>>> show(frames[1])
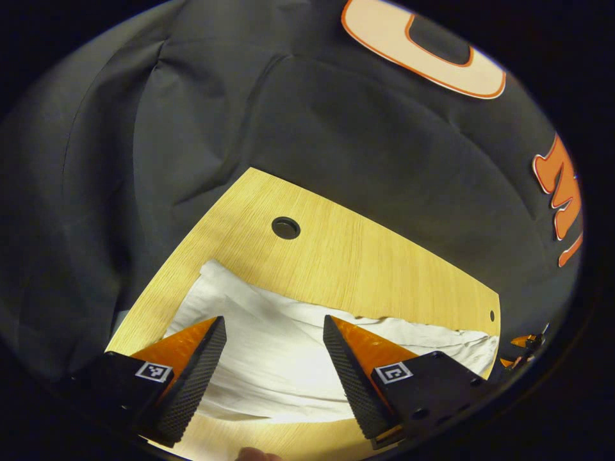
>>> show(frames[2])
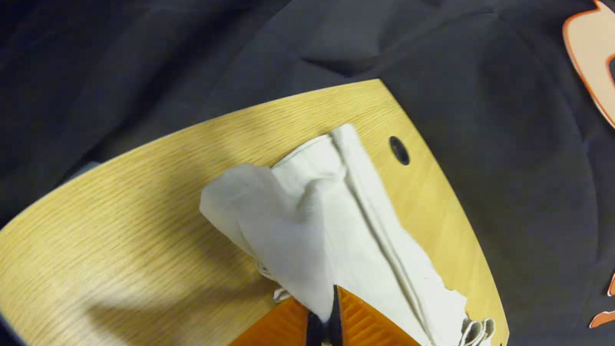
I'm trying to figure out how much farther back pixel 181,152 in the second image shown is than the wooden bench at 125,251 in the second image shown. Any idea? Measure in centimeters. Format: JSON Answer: {"answer_cm": 5.0}
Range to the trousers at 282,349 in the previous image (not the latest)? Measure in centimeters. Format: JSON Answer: {"answer_cm": 22.7}
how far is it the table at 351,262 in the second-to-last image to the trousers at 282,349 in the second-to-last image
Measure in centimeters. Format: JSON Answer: {"answer_cm": 22.6}
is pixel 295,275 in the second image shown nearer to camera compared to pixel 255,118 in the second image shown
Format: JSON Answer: {"answer": true}
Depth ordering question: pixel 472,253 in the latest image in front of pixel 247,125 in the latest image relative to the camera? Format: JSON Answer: {"answer": false}
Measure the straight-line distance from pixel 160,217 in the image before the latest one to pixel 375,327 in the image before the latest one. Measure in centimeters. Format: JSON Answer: {"answer_cm": 48.2}
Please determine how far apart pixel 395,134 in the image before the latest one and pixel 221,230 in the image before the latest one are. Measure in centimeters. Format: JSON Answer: {"answer_cm": 36.2}
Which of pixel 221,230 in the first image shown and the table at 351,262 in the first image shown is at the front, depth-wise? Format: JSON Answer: {"answer": "pixel 221,230 in the first image shown"}
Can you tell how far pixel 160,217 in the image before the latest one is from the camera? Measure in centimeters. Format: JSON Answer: {"answer_cm": 34.5}
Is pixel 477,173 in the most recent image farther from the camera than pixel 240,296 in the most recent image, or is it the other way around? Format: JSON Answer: {"answer": "pixel 477,173 in the most recent image"}
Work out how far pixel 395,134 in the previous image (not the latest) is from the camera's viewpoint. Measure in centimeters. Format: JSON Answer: {"answer_cm": 30.3}
